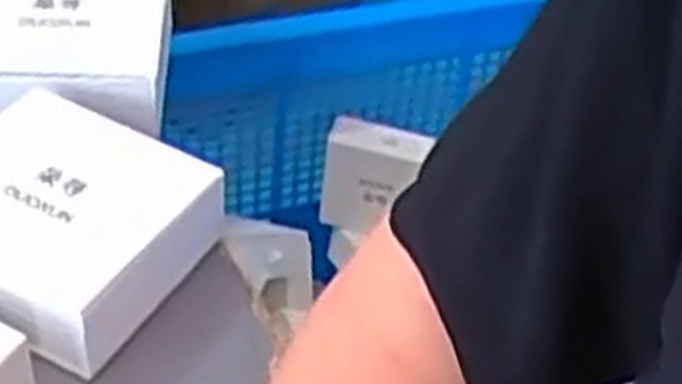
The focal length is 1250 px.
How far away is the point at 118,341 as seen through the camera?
1.497 ft

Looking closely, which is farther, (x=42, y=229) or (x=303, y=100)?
(x=303, y=100)

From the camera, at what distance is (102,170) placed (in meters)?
0.480

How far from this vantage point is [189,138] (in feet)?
3.297

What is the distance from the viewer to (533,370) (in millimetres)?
338

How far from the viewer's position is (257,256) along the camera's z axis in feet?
3.276

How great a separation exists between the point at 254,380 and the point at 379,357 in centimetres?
11.8

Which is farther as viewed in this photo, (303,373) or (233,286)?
(233,286)

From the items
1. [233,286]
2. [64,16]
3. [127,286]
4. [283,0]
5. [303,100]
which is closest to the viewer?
[127,286]

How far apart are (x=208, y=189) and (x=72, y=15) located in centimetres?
12.2

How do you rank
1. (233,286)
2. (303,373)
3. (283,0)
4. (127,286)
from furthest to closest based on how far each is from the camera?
(283,0), (233,286), (127,286), (303,373)

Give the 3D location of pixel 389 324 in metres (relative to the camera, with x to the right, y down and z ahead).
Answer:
(0.014, 0.039, 0.365)

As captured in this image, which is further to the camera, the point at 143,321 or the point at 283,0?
the point at 283,0

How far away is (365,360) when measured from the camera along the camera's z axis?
0.359m

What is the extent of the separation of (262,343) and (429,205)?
0.422 ft

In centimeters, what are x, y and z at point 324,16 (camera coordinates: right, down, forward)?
(-1.3, -13.7, 98.3)

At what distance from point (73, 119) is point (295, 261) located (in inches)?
21.32

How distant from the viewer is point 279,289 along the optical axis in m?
1.022

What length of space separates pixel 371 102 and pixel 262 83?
0.110 m

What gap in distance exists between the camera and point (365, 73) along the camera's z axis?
1.041 meters

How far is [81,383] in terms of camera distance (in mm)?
452

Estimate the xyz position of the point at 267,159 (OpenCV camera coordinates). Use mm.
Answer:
(-62, -27, 1064)

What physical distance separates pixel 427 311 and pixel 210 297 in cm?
15.1
